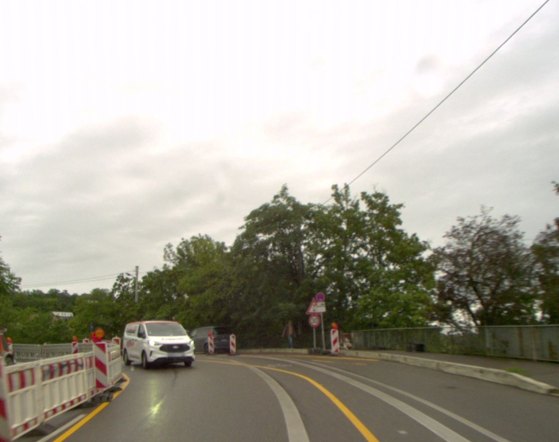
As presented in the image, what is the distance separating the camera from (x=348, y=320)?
83.1 feet

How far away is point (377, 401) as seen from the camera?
26.7ft

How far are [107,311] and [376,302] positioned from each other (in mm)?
29132

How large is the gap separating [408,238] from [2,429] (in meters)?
24.6

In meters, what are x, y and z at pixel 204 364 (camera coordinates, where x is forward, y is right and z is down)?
(17.77, -3.27, 6.15)

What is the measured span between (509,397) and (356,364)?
7067mm

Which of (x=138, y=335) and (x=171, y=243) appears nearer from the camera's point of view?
(x=138, y=335)

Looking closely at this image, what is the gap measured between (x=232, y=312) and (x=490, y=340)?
75.8 feet

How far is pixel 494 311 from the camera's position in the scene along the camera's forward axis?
13907 mm

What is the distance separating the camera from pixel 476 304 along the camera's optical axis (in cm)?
1468

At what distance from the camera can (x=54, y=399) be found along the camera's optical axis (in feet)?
21.6

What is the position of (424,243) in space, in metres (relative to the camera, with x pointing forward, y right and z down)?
(25.55, 8.04, 1.42)

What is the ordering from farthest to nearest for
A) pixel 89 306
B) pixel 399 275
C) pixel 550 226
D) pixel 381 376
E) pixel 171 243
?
1. pixel 171 243
2. pixel 89 306
3. pixel 399 275
4. pixel 550 226
5. pixel 381 376

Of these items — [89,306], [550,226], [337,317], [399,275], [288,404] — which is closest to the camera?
[288,404]

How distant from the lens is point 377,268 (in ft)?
91.7

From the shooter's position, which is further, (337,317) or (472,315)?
(337,317)

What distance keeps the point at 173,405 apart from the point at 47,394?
9.44 feet

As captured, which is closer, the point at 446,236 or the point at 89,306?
the point at 446,236

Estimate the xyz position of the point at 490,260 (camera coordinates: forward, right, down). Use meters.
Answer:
(14.68, 6.73, 1.37)

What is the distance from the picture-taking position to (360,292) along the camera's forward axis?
2804cm

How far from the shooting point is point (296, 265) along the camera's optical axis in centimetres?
2917

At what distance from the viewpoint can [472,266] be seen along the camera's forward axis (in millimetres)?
15556

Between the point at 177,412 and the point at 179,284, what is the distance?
3414 cm
